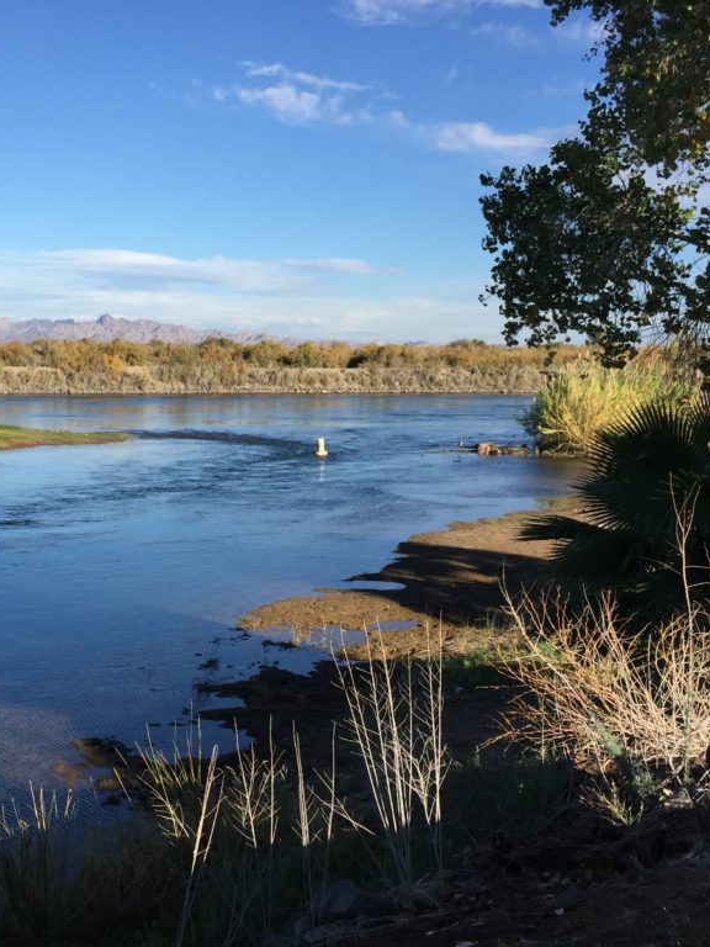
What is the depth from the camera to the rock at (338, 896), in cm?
418.8
